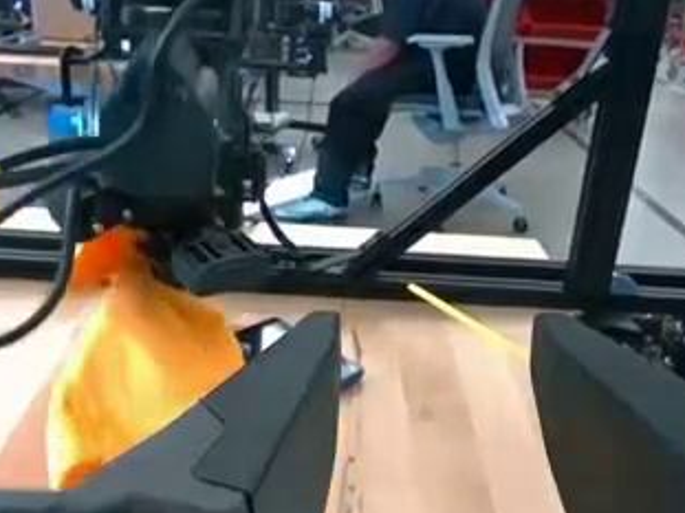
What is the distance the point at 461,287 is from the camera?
0.695 meters

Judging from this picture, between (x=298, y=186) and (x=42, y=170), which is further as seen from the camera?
(x=298, y=186)

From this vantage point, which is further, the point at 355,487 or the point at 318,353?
the point at 355,487

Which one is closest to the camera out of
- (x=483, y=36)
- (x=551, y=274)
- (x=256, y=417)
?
(x=256, y=417)

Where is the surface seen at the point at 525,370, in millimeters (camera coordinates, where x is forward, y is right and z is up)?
(599, 154, -96)

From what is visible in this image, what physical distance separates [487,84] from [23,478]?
259.4cm

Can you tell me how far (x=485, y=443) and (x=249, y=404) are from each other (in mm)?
459

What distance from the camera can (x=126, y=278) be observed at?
0.467 m

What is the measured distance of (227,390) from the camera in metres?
0.078

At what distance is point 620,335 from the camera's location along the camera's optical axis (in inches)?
26.05

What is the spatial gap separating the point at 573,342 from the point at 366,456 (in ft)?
1.355

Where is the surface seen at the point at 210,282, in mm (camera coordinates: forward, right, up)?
(437, -79, -16)

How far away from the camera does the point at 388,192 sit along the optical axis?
124.59 inches

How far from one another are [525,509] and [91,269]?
31.6 centimetres

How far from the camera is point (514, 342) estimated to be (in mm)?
640

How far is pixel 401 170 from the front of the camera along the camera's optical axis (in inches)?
133.88

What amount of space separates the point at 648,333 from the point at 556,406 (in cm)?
66.9

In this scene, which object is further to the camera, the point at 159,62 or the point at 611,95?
the point at 611,95

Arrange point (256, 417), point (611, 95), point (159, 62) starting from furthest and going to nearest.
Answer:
point (611, 95) > point (159, 62) > point (256, 417)

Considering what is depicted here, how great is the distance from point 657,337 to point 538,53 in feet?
13.682

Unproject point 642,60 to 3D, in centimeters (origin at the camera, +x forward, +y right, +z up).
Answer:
(59.7, 25.9, 16.9)

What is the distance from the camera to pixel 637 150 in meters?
0.629

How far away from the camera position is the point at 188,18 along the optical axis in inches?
15.33
